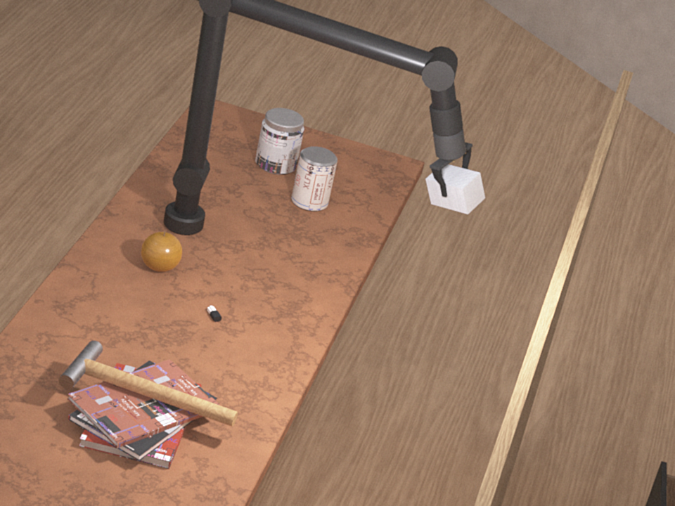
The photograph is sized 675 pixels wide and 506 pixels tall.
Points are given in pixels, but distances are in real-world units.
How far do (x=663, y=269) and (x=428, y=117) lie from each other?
92.4cm

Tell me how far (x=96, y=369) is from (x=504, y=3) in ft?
11.854

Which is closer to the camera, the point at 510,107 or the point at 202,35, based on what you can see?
the point at 202,35

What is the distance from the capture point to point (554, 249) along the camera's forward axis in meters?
4.936

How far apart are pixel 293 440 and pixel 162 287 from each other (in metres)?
0.898

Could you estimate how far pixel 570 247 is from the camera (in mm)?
2959

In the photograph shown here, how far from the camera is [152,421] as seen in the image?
2.838 metres

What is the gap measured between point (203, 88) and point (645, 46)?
109.69 inches

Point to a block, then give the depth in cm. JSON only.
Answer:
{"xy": [457, 189], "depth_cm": 323.6}

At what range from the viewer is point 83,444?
2.809 m

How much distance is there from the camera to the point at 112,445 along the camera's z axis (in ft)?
9.191

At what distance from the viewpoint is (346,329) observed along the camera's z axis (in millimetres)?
4421

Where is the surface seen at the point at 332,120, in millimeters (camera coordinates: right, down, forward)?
(-14, -393, 5331)

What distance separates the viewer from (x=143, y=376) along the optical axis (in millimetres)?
2931

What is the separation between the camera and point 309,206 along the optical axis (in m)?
3.528

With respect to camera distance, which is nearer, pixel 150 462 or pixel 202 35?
pixel 150 462

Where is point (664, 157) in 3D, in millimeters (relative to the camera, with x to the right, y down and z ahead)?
(1005, -295, 5527)

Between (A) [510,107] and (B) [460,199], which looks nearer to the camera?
(B) [460,199]

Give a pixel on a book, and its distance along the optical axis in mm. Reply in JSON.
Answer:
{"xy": [136, 409], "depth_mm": 2855}
